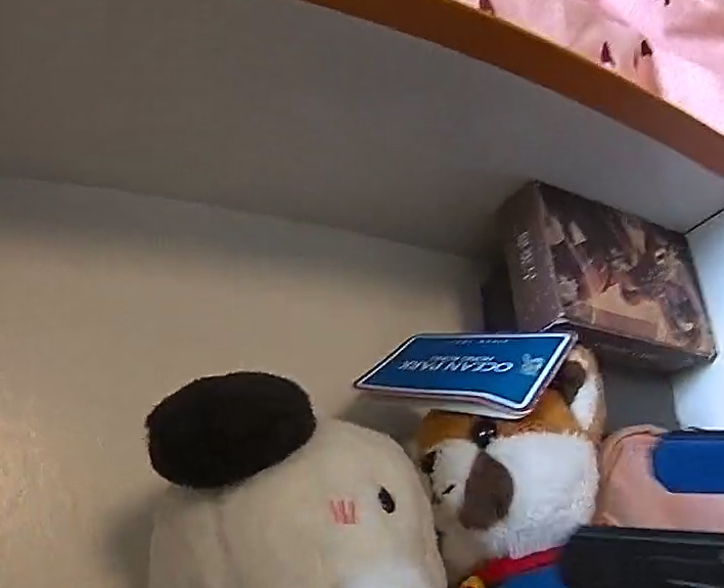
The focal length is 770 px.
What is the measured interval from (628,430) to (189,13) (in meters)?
0.192

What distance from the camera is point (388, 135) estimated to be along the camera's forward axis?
241mm

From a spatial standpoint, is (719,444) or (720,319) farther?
(720,319)

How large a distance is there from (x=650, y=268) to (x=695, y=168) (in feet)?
0.143

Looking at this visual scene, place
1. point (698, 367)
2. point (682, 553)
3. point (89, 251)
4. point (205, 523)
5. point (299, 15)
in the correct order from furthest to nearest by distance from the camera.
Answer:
point (698, 367)
point (89, 251)
point (299, 15)
point (205, 523)
point (682, 553)

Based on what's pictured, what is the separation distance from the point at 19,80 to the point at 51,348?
8.0cm

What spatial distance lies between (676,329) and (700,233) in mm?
53

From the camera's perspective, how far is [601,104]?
23.4 centimetres

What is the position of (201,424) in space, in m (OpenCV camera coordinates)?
(-0.034, 0.028, 0.160)

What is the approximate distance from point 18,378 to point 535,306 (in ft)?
0.555

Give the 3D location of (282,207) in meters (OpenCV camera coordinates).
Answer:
(-0.028, -0.032, 0.272)

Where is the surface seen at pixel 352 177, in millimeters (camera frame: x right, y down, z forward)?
(-3, -40, 261)

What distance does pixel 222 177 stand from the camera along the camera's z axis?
25.2 cm

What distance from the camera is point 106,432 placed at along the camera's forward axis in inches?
8.32

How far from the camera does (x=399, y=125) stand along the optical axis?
238mm

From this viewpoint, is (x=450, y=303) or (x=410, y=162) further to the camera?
(x=450, y=303)

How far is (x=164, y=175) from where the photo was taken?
245 mm

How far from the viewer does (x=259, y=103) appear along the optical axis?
8.73 inches

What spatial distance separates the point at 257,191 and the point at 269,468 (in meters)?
0.124

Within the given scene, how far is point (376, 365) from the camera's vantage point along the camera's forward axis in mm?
242

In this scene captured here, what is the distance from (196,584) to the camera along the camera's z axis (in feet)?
0.494

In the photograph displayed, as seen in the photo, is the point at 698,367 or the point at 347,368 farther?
the point at 698,367

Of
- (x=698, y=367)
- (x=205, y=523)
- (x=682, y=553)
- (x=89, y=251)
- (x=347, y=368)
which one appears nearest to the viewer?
(x=682, y=553)
